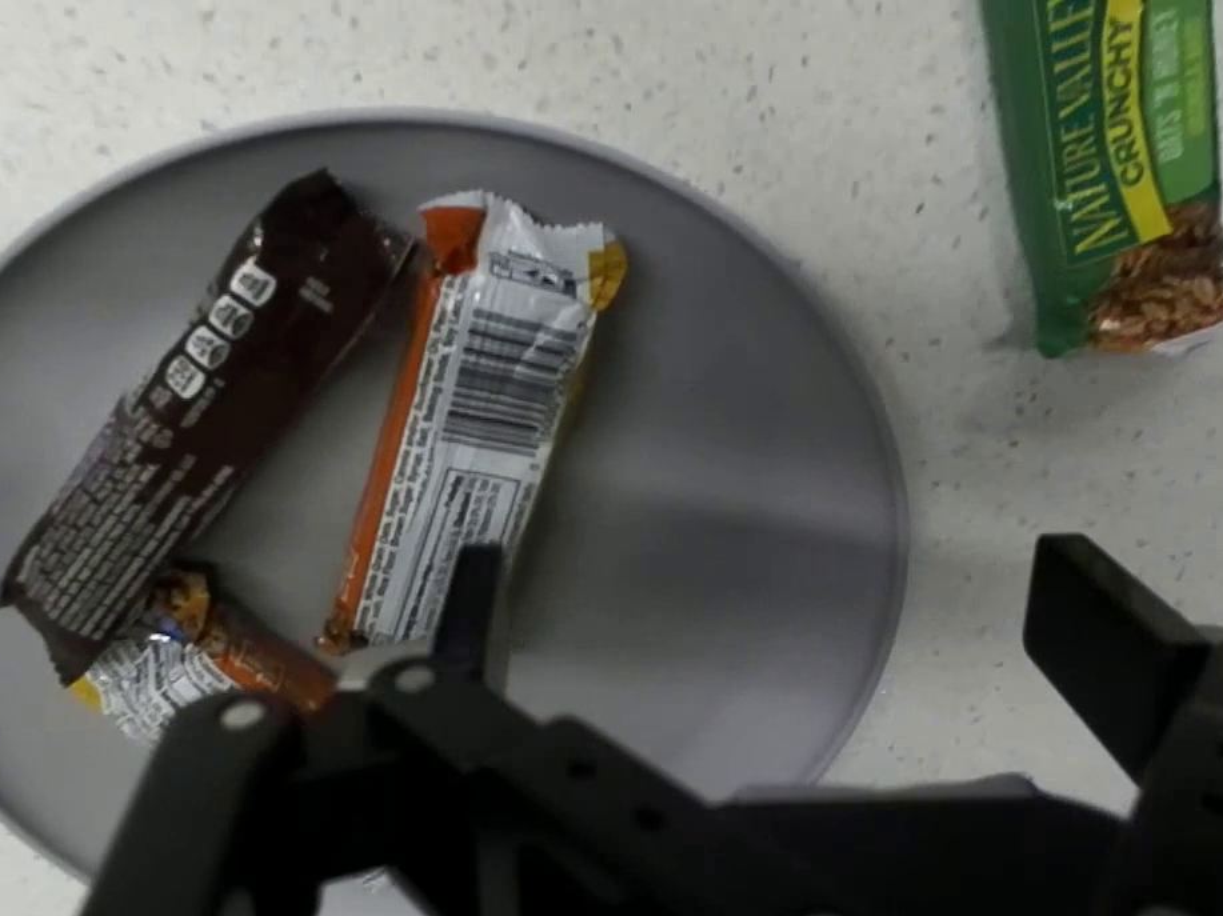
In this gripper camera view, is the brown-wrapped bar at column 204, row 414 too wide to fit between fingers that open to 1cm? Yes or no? Yes
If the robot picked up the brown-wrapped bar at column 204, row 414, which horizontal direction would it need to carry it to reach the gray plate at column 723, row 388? right
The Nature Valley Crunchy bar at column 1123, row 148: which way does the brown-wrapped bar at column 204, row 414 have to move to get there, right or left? right
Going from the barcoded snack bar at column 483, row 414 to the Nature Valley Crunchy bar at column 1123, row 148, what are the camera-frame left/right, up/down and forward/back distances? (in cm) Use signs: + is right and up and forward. (14.2, 5.9, -0.4)
